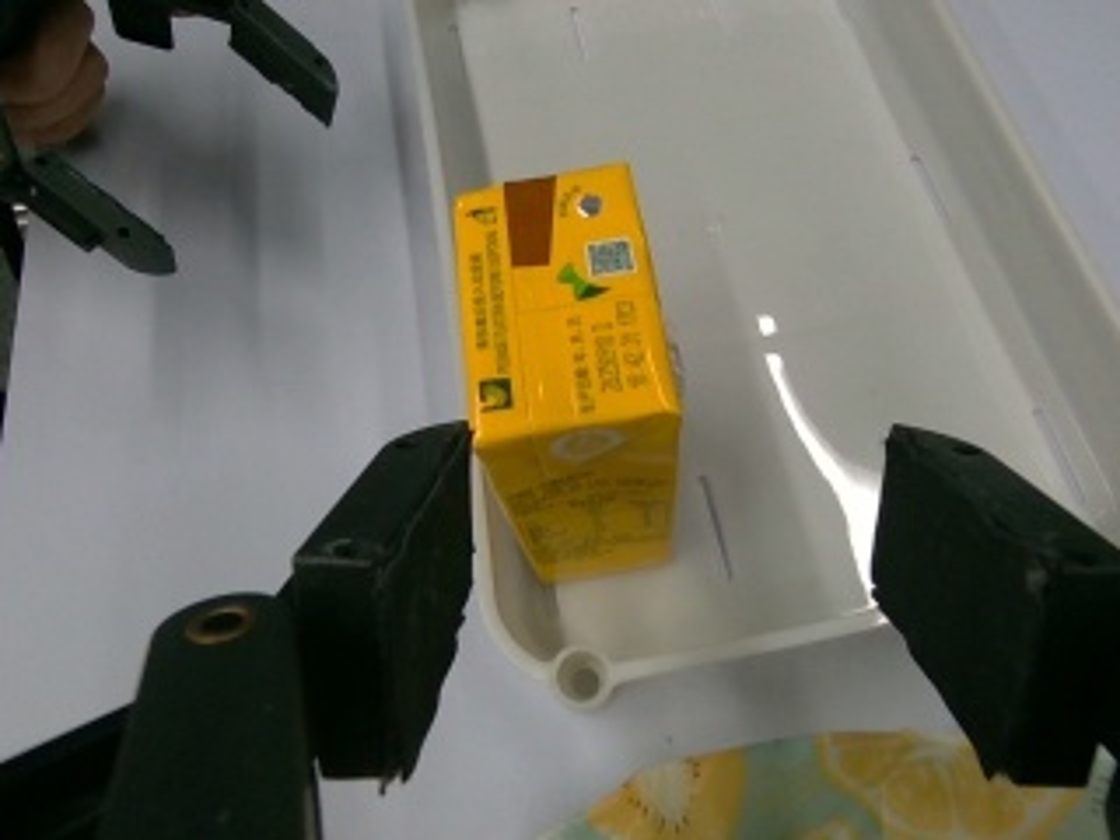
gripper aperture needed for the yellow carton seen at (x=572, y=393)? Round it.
4 cm
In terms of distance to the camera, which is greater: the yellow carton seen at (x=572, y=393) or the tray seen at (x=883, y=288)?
The tray
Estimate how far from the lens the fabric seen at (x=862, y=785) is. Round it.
16 cm
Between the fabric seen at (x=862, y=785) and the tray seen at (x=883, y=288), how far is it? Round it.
18 cm
